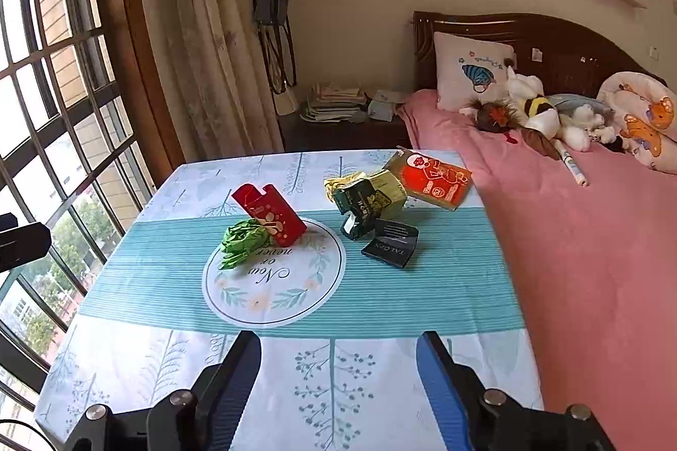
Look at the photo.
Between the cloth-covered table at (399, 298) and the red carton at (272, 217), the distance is 202 mm.
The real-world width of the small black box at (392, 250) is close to 63 mm.
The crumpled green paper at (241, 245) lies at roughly 427 mm from the camera.
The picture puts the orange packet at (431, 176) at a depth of 528 mm.
